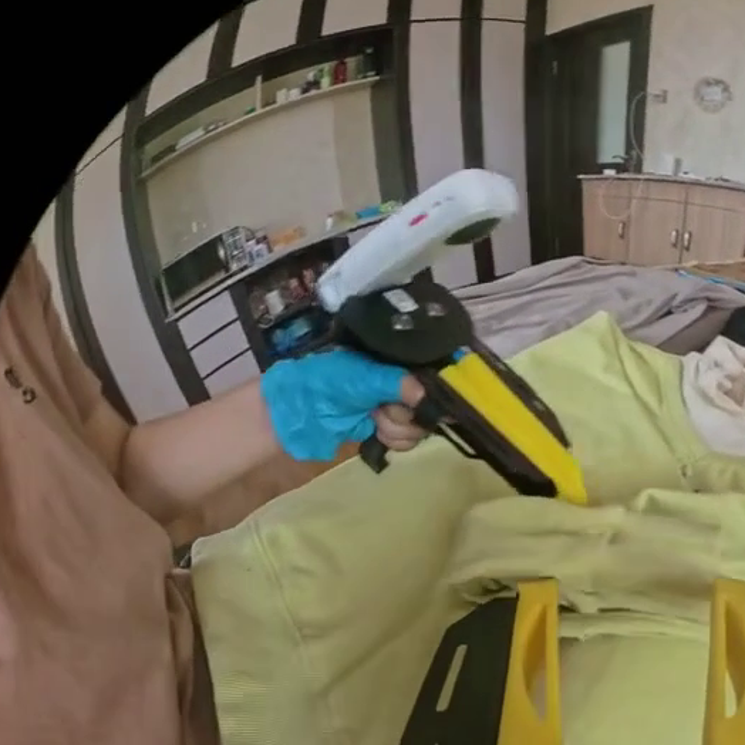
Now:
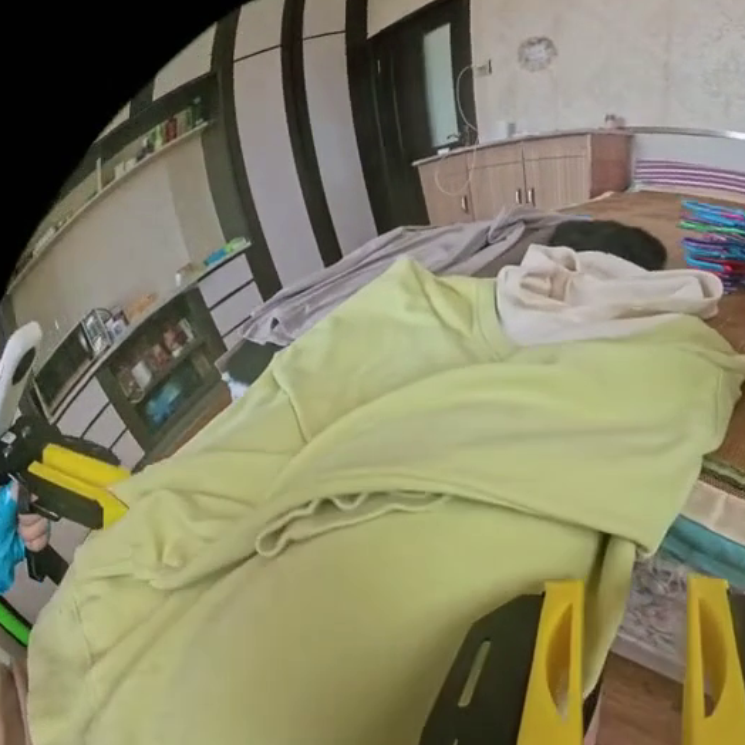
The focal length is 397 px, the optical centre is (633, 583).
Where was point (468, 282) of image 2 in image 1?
[656, 354]
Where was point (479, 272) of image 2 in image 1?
[664, 344]
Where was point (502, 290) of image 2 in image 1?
[692, 379]
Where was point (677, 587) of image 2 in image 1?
out of view
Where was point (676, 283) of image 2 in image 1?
out of view
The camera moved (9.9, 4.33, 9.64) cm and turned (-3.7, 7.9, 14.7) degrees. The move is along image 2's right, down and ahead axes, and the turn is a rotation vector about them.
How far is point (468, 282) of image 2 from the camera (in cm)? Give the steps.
Same point in image 1: (656, 354)
Lens distortion: too large to triangulate
Estimated depth ≈ 44.3 cm
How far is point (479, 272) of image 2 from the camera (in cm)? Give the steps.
Same point in image 1: (664, 344)
Lens distortion: too large to triangulate
Estimated depth ≈ 48.2 cm
